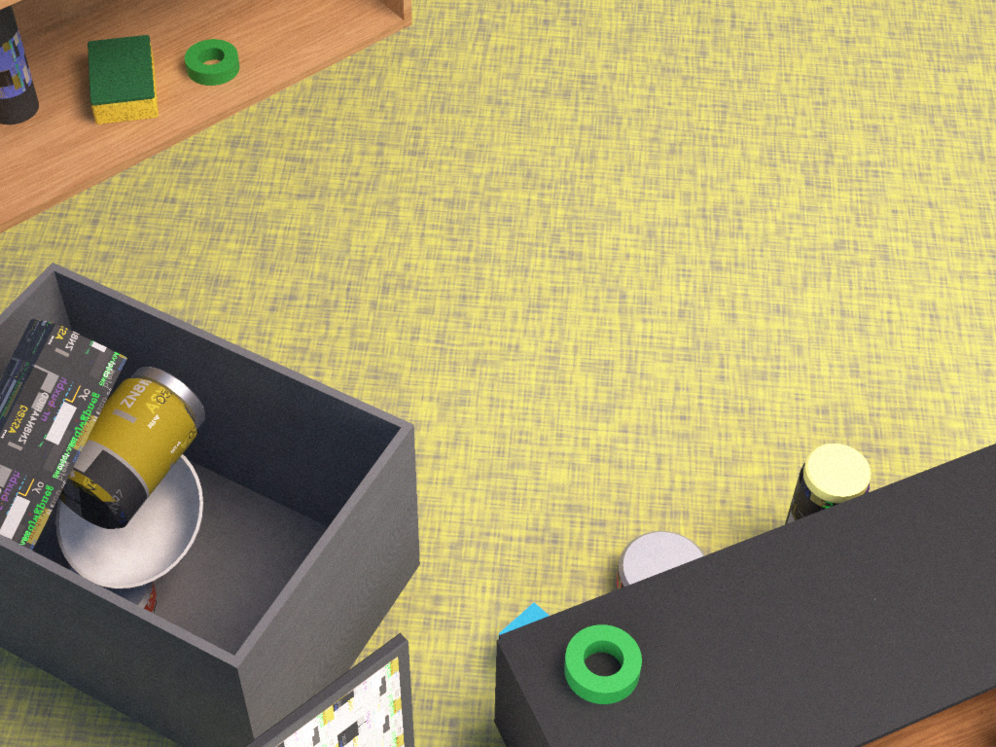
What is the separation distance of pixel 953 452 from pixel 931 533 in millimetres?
257

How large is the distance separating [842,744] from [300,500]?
560 millimetres

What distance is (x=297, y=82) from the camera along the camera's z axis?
1904 millimetres

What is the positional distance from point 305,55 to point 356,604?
830 millimetres

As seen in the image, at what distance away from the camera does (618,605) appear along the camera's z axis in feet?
4.201

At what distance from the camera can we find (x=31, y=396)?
1.245 meters

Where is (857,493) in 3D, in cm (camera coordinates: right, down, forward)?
(31.4, 10.5, 135.9)

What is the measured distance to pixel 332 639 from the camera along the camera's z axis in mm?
1326

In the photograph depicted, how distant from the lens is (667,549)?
4.744 ft

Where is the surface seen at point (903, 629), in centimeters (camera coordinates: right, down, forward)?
(33.1, 21.0, 127.0)

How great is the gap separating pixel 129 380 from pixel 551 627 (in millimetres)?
430

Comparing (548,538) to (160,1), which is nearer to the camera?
(548,538)

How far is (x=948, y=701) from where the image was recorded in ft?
4.036

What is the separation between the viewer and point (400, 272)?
1708mm

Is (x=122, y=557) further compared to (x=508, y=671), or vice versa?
(x=122, y=557)

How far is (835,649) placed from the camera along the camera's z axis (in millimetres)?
1258

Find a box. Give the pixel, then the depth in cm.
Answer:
(47,420), 125.3 cm

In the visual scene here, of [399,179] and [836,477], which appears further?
[399,179]
